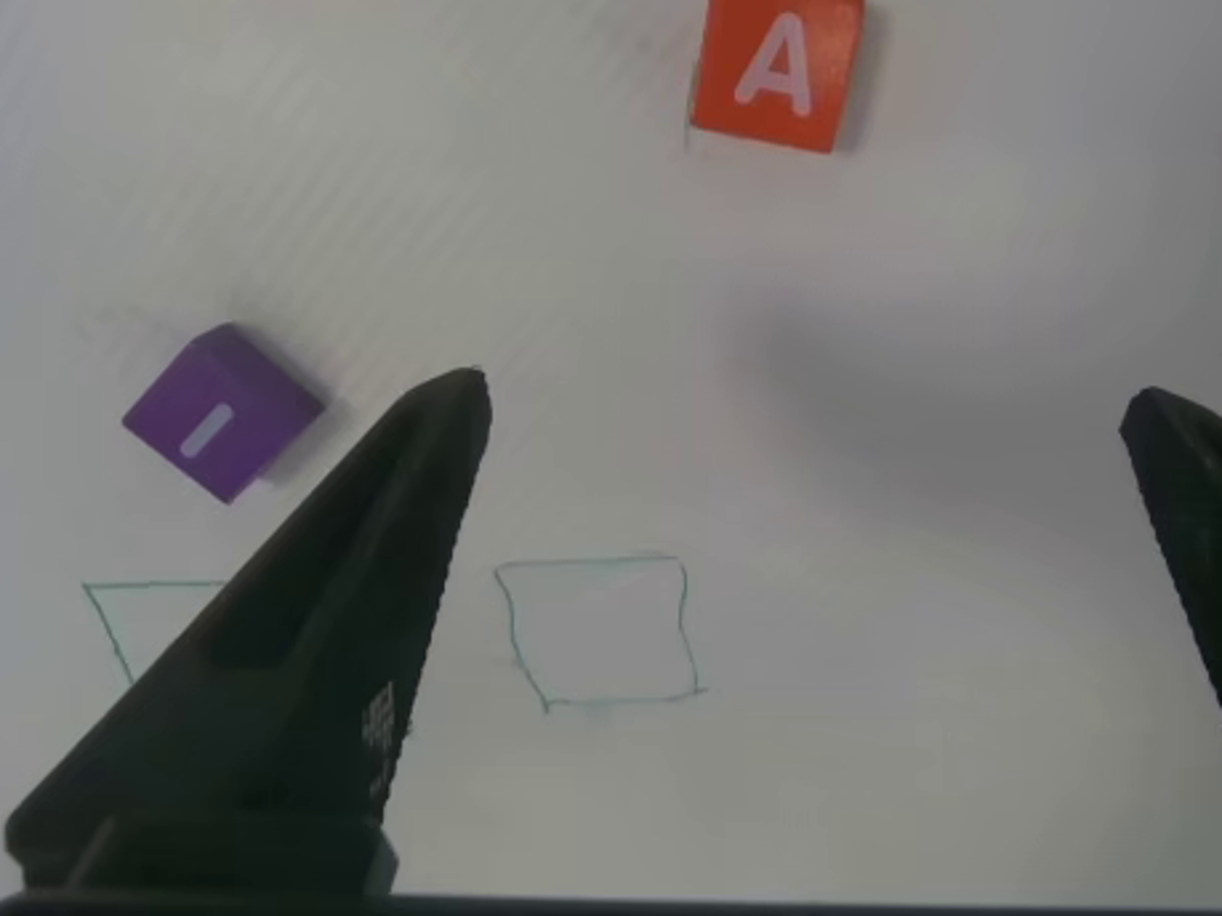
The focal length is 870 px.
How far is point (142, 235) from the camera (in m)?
0.194
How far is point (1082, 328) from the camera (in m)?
0.208
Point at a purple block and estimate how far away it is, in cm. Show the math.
Pixel: (222, 411)
Endpoints: (176, 465), (270, 360)
Apparent size = √((270 - 176)² + (465 - 360)²) = 141 px
True size ≈ 3.2 cm
Distance = focal length × true size / apparent size = 870 × 3.2 / 141 = 19.7 cm
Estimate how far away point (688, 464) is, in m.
0.220
